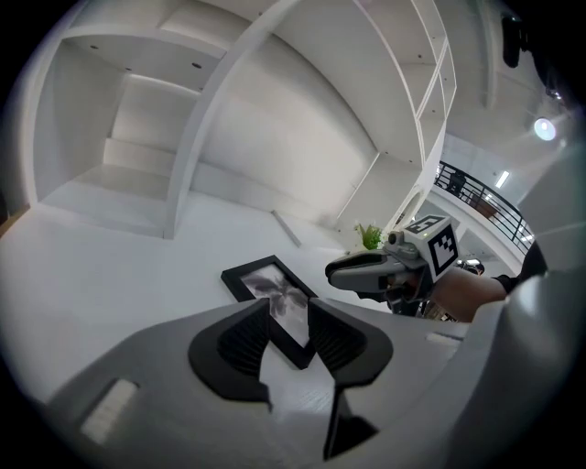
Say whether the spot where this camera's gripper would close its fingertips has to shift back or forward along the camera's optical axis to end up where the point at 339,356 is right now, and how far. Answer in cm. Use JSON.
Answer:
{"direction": "back", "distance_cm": 4.2}

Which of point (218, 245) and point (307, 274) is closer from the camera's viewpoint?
point (218, 245)

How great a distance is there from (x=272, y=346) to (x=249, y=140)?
0.47 metres

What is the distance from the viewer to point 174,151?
0.867 ft

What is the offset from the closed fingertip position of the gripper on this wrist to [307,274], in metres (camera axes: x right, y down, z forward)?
(0.023, 0.038, 0.186)

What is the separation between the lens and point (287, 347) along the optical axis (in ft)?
0.43

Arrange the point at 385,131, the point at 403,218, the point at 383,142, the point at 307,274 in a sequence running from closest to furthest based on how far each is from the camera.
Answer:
the point at 307,274
the point at 385,131
the point at 383,142
the point at 403,218

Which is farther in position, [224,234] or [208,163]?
[208,163]

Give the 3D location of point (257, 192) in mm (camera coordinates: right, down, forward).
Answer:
(-120, -137, 451)

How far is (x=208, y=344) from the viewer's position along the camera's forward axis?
0.153ft

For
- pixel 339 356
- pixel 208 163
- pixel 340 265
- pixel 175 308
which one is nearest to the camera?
pixel 339 356

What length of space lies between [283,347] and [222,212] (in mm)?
323

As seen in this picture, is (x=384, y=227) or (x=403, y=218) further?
(x=403, y=218)

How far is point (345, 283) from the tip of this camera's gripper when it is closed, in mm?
91

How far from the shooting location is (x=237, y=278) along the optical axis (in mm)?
177

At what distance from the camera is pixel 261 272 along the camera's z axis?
8.45 inches

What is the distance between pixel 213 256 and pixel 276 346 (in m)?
0.16

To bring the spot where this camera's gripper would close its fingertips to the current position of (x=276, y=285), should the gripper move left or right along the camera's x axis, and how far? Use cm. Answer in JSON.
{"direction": "left", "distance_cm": 3.3}

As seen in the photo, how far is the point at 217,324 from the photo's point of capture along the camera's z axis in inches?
2.49

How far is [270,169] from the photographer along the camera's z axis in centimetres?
43.8

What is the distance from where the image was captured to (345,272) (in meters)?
0.17

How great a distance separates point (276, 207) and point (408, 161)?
2.122 ft

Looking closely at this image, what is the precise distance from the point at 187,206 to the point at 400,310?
1.490ft

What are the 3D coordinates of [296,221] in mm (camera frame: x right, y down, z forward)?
(12, -47, 541)

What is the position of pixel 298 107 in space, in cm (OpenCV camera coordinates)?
(1.6, -40.0, 35.0)

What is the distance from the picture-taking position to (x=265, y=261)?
0.24m

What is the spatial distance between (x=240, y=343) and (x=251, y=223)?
0.32m
